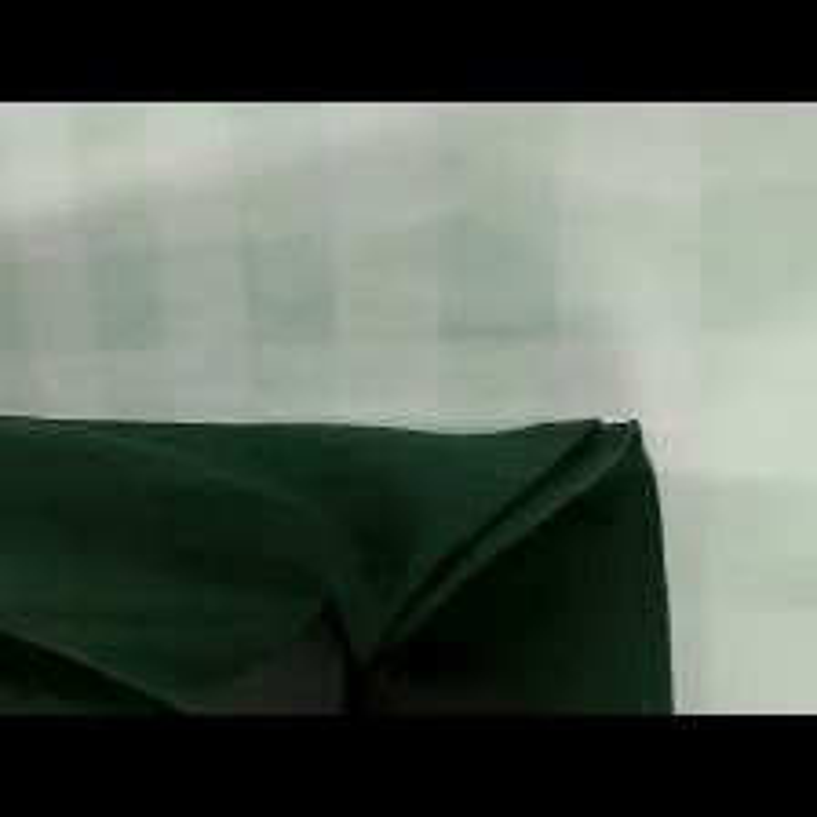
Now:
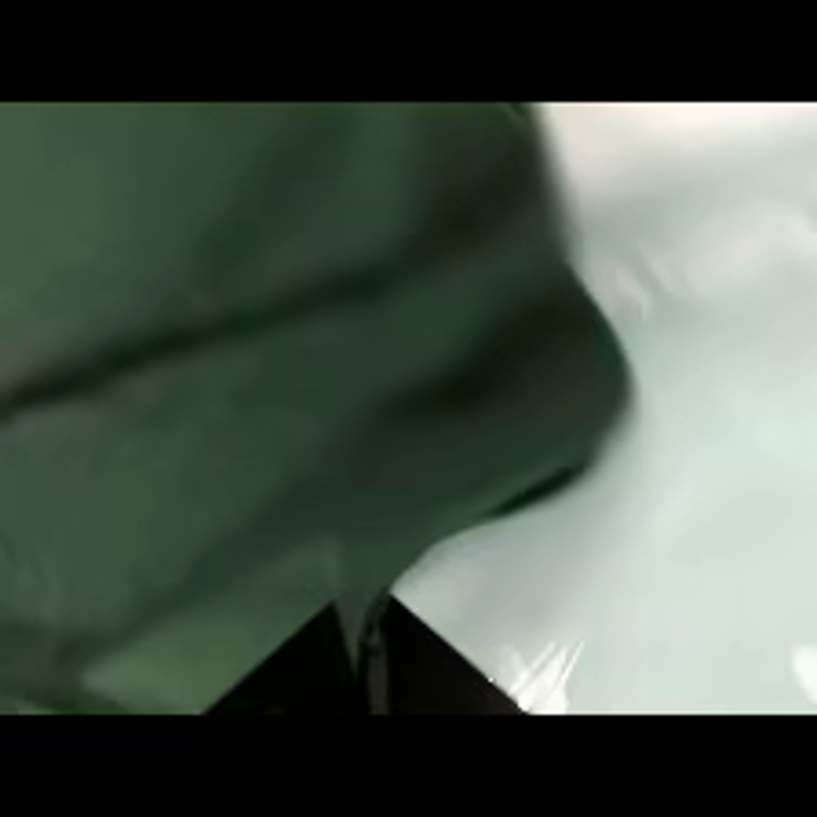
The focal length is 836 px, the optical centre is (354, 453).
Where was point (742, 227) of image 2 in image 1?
out of view
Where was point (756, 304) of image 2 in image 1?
out of view
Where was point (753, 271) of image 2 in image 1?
out of view
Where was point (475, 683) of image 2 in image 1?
on the gripper
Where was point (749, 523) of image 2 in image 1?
out of view
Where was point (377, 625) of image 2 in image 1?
on the gripper
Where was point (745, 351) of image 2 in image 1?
out of view
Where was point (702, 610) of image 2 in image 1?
out of view
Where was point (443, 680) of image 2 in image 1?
on the gripper
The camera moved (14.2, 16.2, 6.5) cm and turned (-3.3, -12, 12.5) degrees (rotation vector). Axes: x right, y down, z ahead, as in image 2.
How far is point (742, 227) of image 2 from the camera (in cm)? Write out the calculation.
Same point in image 1: out of view, so can't triangulate
Depth: about 17.8 cm
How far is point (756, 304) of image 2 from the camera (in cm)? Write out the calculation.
Same point in image 1: out of view, so can't triangulate
Depth: about 18.1 cm
